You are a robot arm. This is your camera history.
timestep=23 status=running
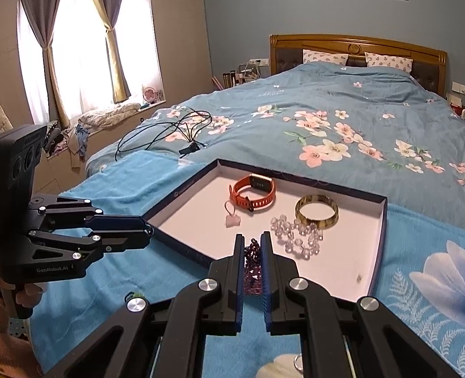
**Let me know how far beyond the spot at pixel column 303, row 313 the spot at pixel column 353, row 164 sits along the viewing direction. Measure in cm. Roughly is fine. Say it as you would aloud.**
Forty-four centimetres

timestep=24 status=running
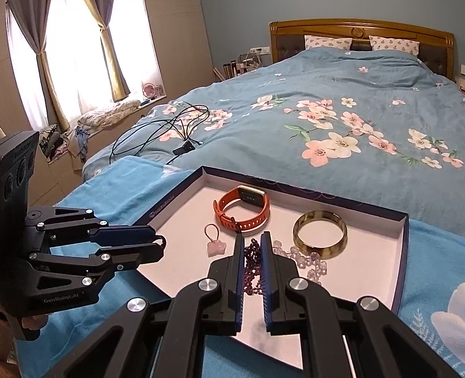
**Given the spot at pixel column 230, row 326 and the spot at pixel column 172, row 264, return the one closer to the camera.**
The spot at pixel column 230, row 326

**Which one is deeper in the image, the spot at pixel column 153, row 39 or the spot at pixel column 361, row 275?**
The spot at pixel column 153, row 39

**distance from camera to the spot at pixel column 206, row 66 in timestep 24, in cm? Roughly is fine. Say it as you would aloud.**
Two hundred sixty-three centimetres

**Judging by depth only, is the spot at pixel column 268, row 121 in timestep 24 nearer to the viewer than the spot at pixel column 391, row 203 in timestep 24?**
No

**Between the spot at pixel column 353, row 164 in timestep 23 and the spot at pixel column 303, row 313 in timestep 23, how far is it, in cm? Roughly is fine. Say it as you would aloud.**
Fifty-three centimetres

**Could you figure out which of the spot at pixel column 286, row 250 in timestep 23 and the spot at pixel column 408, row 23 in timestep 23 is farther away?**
The spot at pixel column 408, row 23 in timestep 23

